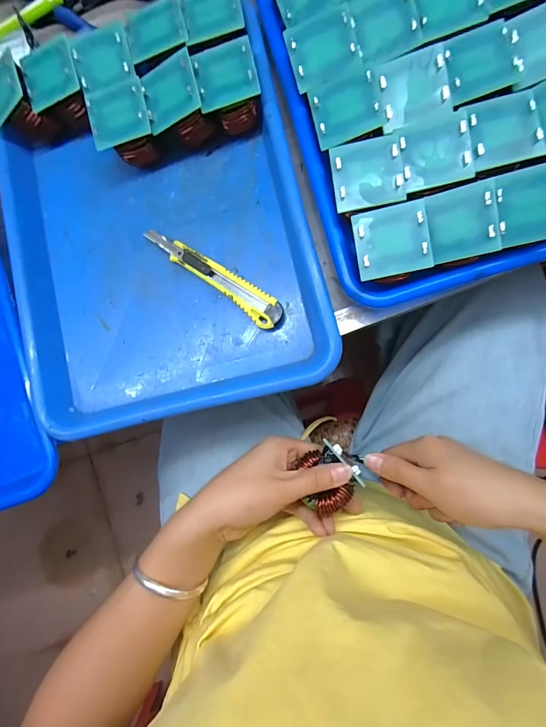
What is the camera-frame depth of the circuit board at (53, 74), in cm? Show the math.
Edges: (42, 45), (57, 103)
Actual size across the view ≈ 4.8 cm
Size in the image = √((57 − 42)² + (103 − 45)²) = 60 px
Focal length ≈ 350 px
Distance from the camera = focal length × actual size / size in the image = 350 × 4.8 / 60 = 28.0 cm
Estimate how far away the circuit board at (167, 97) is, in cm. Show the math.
Edges: (185, 47), (154, 135)
Actual size across the view ≈ 7.2 cm
Size in the image = √((185 − 154)² + (135 − 47)²) = 93 px
Distance from the camera = focal length × actual size / size in the image = 350 × 7.2 / 93 = 27.1 cm
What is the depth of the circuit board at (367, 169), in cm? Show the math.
Edges: (332, 181), (403, 167)
Actual size across the view ≈ 5.0 cm
Size in the image = √((403 − 332)² + (181 − 167)²) = 72 px
Distance from the camera = focal length × actual size / size in the image = 350 × 5.0 / 72 = 24.3 cm
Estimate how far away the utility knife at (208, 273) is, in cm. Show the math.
Edges: (151, 230), (277, 325)
Actual size across the view ≈ 13.1 cm
Size in the image = √((277 − 151)² + (325 − 230)²) = 158 px
Distance from the camera = focal length × actual size / size in the image = 350 × 13.1 / 158 = 29.0 cm
